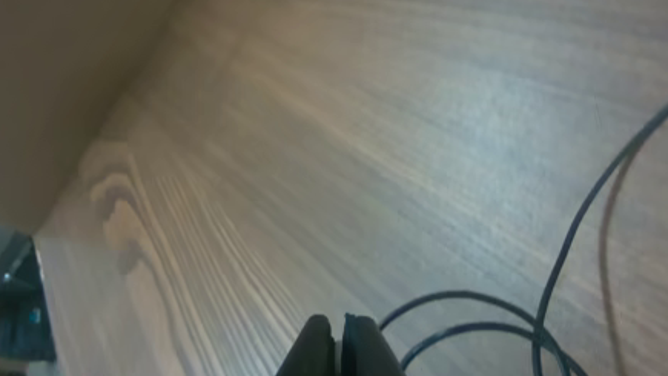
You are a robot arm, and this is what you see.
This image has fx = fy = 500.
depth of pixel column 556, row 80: 30.6 centimeters
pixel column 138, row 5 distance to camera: 75.0 centimeters
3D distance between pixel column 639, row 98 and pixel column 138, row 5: 71.0 centimeters
